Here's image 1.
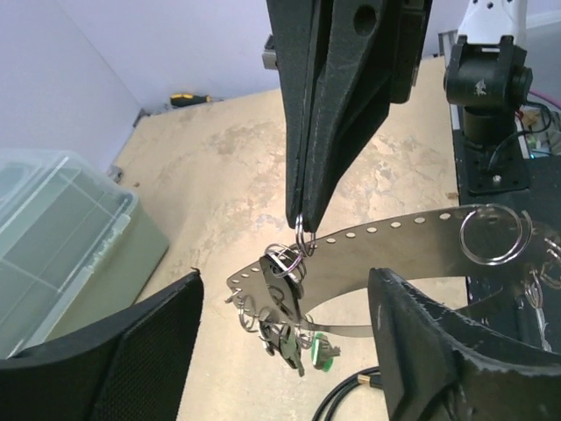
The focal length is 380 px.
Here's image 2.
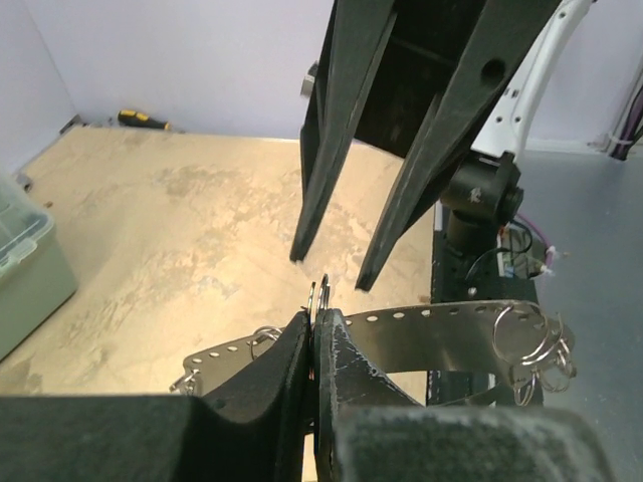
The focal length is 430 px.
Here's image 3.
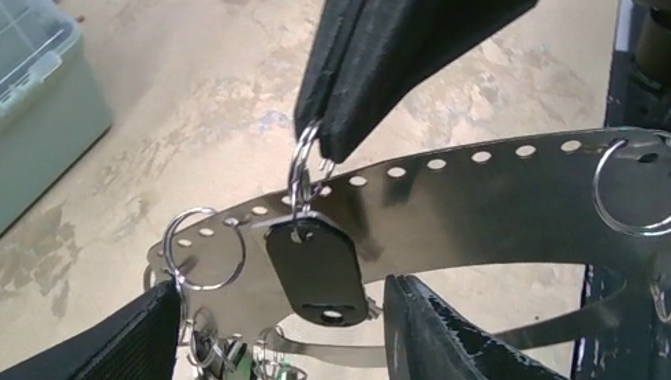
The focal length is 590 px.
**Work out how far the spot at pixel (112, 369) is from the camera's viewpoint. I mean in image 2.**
About 47.4 cm

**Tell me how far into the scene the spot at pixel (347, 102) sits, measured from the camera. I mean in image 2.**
About 13.8 cm

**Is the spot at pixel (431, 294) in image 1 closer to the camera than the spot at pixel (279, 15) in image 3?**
Yes

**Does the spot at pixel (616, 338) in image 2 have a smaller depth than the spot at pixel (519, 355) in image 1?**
No

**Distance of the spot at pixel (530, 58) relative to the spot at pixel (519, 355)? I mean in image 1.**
About 65.8 cm

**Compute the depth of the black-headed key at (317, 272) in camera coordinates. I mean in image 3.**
About 15.4 cm

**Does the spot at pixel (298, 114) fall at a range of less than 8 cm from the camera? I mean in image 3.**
No

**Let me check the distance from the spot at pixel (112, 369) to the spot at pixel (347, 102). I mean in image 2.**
About 44.9 cm

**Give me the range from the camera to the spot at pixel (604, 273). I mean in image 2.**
About 51.5 cm

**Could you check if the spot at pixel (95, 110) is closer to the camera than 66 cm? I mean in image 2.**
No

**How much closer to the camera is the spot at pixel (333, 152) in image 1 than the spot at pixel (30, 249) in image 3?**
34.8 cm

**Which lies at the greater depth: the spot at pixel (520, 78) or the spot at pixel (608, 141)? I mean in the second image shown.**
The spot at pixel (608, 141)

